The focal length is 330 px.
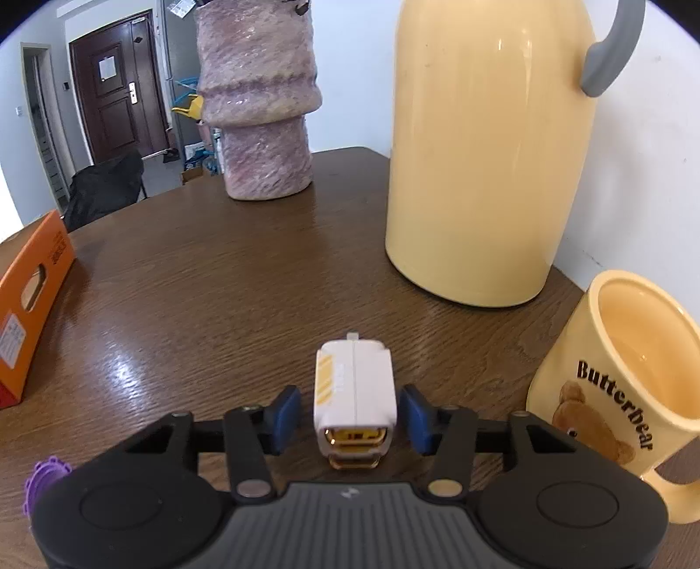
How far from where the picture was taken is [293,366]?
0.187 metres

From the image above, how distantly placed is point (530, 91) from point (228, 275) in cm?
24.4

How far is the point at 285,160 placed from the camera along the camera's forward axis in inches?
12.53

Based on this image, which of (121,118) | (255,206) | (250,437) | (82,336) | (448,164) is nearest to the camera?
(250,437)

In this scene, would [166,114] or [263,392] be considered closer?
[263,392]

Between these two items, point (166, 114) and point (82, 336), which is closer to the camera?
point (82, 336)

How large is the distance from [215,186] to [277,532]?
0.439 m

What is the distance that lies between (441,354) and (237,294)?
5.89 inches

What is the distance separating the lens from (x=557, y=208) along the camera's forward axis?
16.6 cm

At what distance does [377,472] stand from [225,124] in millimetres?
324

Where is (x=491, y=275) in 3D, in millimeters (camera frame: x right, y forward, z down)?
(91, 197, -26)

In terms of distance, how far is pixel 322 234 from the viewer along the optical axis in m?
0.288

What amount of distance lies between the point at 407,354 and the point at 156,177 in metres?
3.622

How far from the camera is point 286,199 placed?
0.345m

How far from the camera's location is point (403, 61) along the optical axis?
14.9 cm

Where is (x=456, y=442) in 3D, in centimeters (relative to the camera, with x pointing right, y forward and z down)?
(2.6, 7.4, 3.2)

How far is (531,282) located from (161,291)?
0.287 metres

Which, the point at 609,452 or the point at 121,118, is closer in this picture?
the point at 609,452

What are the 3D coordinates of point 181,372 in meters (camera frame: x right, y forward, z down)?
(-0.106, 0.182, 0.035)

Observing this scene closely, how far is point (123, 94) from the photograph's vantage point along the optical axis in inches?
102.39

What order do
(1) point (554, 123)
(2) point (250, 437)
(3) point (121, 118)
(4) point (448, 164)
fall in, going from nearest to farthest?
(2) point (250, 437) < (1) point (554, 123) < (4) point (448, 164) < (3) point (121, 118)

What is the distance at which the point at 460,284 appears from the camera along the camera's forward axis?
209mm

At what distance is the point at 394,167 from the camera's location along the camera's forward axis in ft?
0.688
